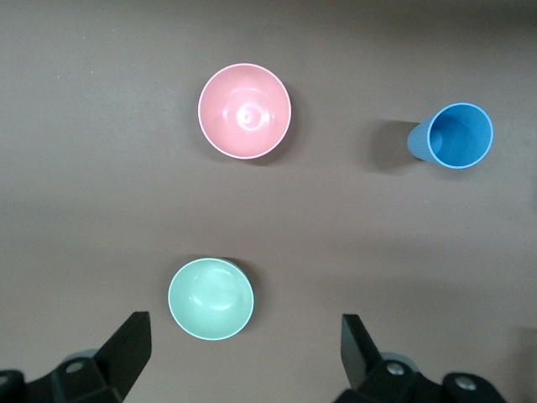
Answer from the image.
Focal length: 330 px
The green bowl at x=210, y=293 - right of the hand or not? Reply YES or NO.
NO.
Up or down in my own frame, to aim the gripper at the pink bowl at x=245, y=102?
Up.
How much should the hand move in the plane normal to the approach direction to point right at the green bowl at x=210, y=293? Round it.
Left: 9 cm; down: 14 cm.
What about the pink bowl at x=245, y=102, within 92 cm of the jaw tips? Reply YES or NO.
YES.
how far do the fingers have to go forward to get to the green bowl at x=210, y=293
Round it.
About 38 cm.
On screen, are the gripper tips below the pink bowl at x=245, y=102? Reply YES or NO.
YES.
